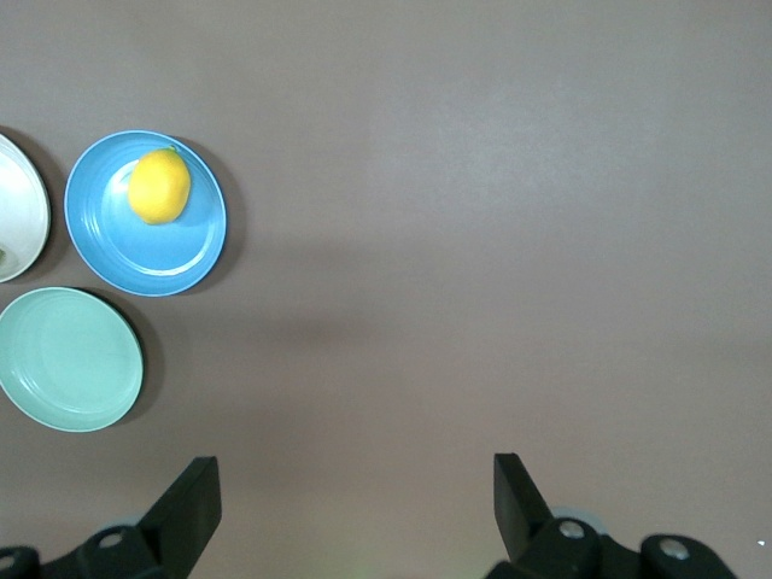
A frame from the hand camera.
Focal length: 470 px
The depth of the blue plate seen at (146, 259) is 58.6 centimeters.
A string stretched from the blue plate seen at (146, 259) to the lemon seen at (159, 181) would measure 12.5 centimeters.
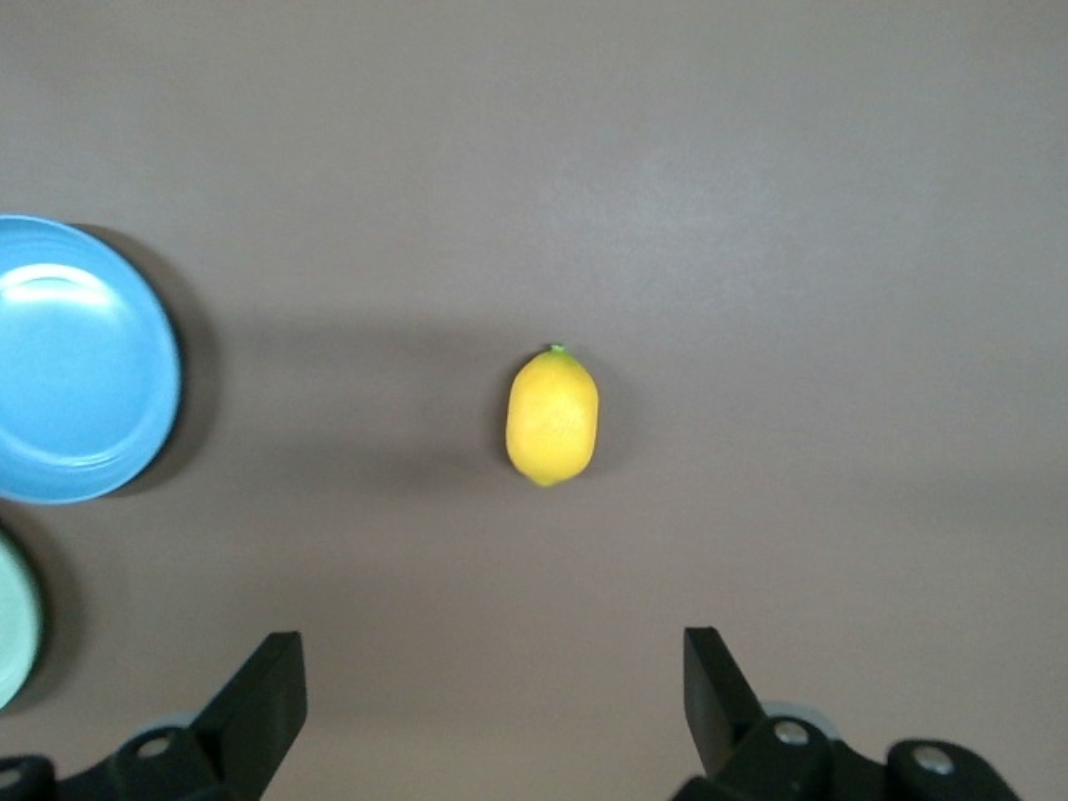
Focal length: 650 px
The depth of the blue plate seen at (90, 367) is 45.5 centimeters.
A string stretched from the lemon seen at (551, 433) to the blue plate seen at (90, 367) would measure 33.2 centimeters.
